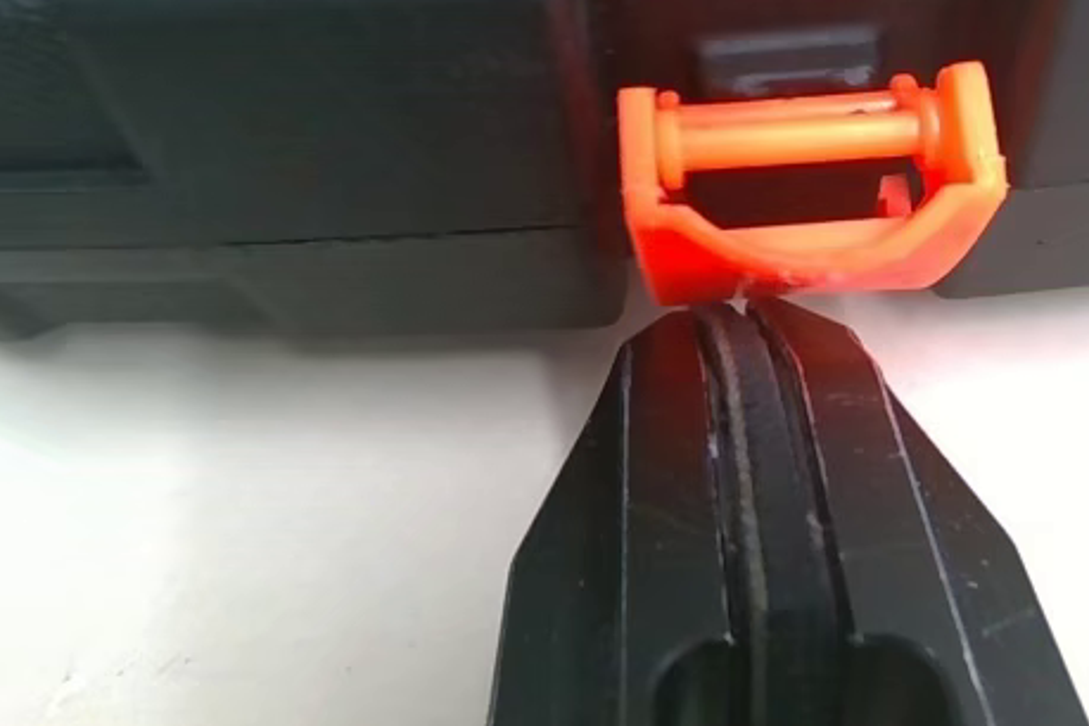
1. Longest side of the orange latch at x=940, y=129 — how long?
It measures roughly 27 millimeters.
